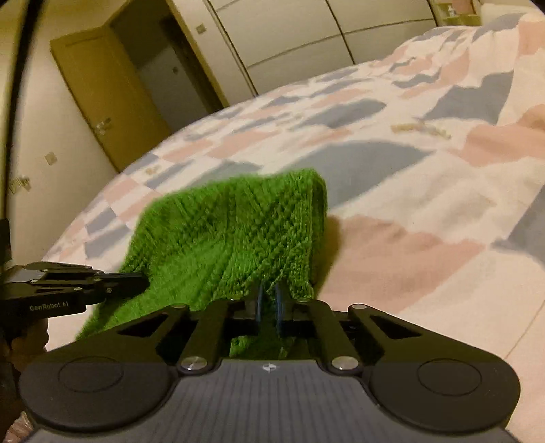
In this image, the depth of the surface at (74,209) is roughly 157.0 cm.
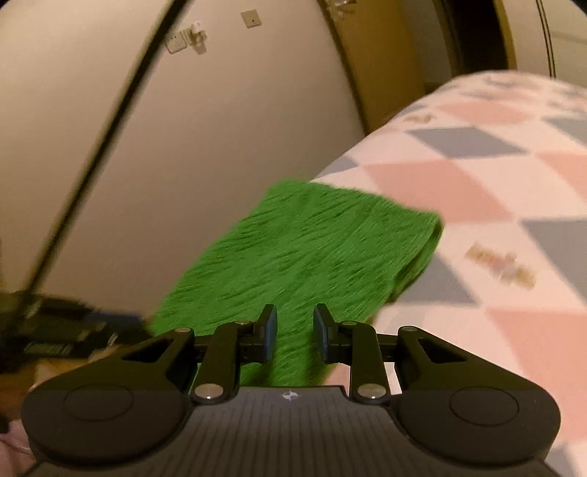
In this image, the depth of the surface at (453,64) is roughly 212.2 cm.
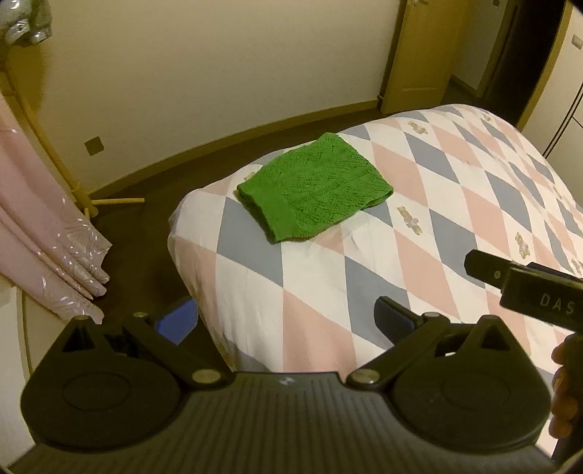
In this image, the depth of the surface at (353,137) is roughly 72.6 cm.
